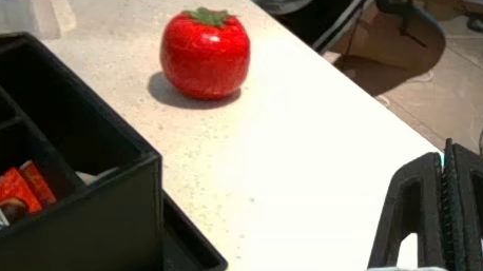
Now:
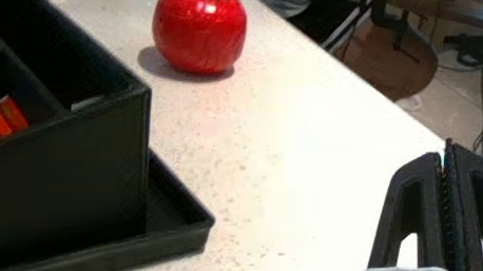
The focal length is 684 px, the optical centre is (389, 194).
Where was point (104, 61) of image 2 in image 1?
[119, 127]
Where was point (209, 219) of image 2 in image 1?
[223, 263]
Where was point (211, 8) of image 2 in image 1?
[215, 39]
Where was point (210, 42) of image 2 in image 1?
[216, 70]
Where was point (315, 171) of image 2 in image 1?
[322, 198]
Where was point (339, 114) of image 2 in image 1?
[343, 133]
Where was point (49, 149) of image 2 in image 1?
[71, 221]
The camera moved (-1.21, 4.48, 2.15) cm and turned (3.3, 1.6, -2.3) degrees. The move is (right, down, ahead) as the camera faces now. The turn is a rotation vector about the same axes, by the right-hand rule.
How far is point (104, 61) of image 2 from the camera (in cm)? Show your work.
Match in image 1: (119, 127)
Lens distortion: small
Without the rotation = (119, 127) rotated by (-3.3, -1.6, 2.3) degrees = (100, 155)
Disparity in y = 155 − 61 = 94 px
Pixels from centre = 155 − 194 = -39 px
Depth = (focal length × move down − pixels from centre × move ahead) / disparity = (684 × 4.48 − (-39) × 2.15) / 94 = (3064.32 − (-83.85)) / 94 = 3148.17 / 94 = 33.5 cm
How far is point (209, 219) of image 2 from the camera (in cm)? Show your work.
Match in image 1: (223, 263)
Lens distortion: small
Without the rotation = (223, 263) rotated by (-3.3, -1.6, 2.3) degrees = (198, 296)
Disparity in y = 296 − 219 = 77 px
Pixels from centre = 296 − 194 = 102 px
Depth = (focal length × move down − pixels from centre × move ahead) / disparity = (684 × 4.48 − 102 × 2.15) / 77 = (3064.32 − 219.3) / 77 = 2845.02 / 77 = 36.9 cm
